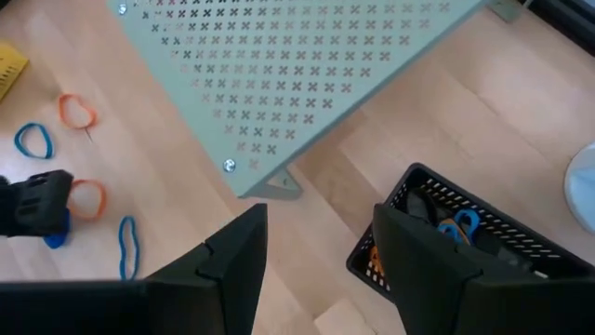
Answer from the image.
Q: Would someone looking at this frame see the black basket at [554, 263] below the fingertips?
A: Yes.
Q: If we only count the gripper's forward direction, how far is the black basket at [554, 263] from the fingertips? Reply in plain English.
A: To be level with the black basket at [554, 263], the gripper must still advance 0.110 m.
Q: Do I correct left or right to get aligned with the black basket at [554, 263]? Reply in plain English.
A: Relative to the gripper, the black basket at [554, 263] is on the right.
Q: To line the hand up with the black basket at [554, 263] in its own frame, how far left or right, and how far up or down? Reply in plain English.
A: To line the gripper up with the black basket at [554, 263] in its own frame, it should move 0.205 m right and 0.109 m down.
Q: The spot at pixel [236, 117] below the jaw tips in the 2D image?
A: No.
